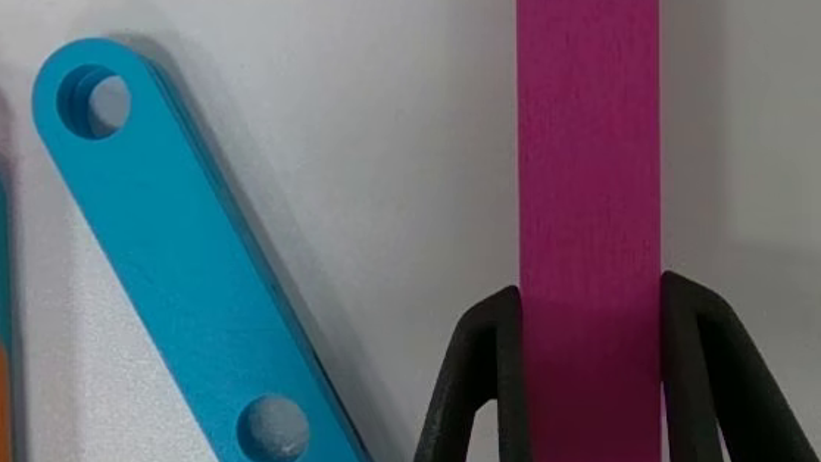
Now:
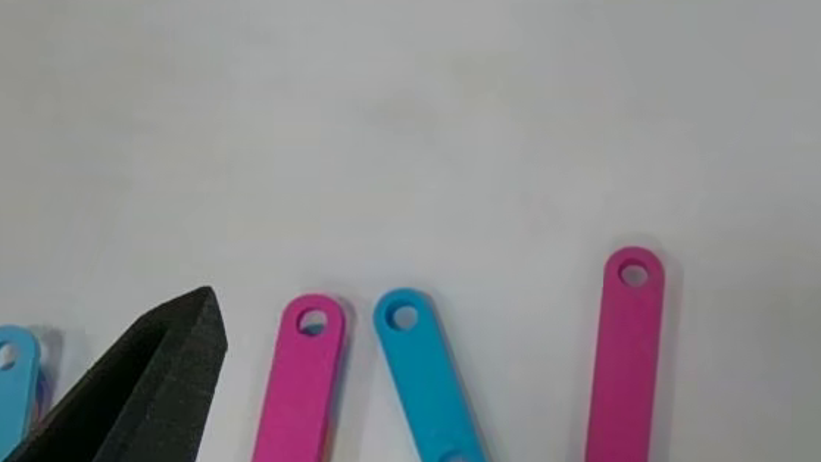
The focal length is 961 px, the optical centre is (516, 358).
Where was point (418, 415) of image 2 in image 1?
[173, 329]
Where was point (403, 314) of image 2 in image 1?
[105, 94]
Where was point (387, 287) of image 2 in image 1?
[57, 35]
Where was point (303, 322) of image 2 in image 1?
out of view
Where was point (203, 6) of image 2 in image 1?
out of view
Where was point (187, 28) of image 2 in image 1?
out of view
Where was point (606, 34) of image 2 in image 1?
out of view
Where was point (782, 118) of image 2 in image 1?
out of view
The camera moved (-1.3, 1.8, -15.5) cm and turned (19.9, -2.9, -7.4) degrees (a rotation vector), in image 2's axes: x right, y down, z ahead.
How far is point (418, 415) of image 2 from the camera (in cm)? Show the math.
Match in image 1: (173, 329)
Lens distortion: small
Without the rotation = (173, 329) rotated by (-19.9, 2.9, 7.4) degrees = (198, 627)
Disparity in x = 198 - 418 = -220 px
Pixels from centre = 198 - 516 = -318 px
Depth = (focal length * move right - pixels from centre * move ahead) / disparity = (961 * (-1.3) - (-318) * (-15.5)) / (-220) = (-1249.3 - 4929) / (-220) = -6178.3 / (-220) = 28.1 cm
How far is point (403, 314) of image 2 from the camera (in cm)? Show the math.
Match in image 1: (105, 94)
Lens distortion: small
Without the rotation = (105, 94) rotated by (-19.9, 2.9, 7.4) degrees = (191, 391)
Disparity in x = 191 - 403 = -212 px
Pixels from centre = 191 - 516 = -325 px
Depth = (focal length * move right - pixels from centre * move ahead) / disparity = (961 * (-1.3) - (-325) * (-15.5)) / (-212) = (-1249.3 - 5037.5) / (-212) = -6286.8 / (-212) = 29.7 cm
